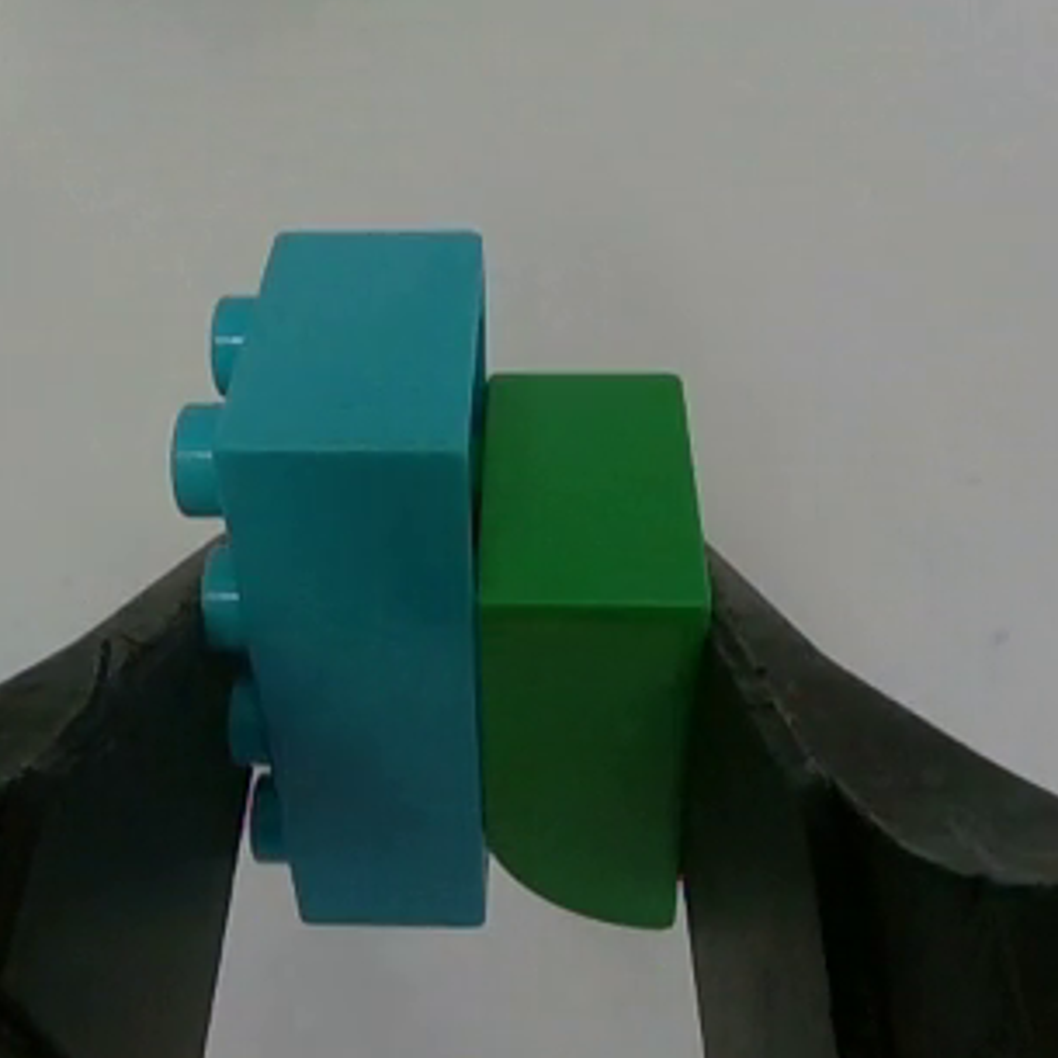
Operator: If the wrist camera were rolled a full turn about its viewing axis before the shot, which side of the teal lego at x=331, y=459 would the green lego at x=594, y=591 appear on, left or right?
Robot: right
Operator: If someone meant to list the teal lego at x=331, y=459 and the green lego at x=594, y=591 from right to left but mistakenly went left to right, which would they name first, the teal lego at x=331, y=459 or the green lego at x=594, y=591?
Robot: the teal lego
